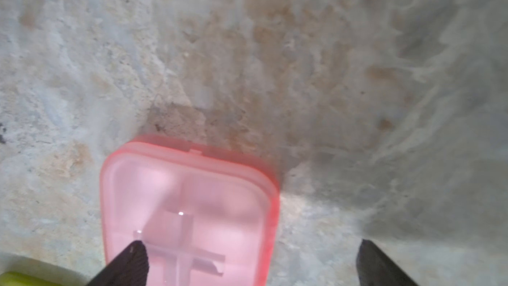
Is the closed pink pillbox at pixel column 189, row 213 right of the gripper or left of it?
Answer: left
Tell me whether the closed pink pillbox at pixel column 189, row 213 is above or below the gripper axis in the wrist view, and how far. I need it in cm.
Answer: up 0.7 centimeters
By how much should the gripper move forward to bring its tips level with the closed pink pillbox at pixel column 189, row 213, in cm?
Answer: about 1.0 centimeters
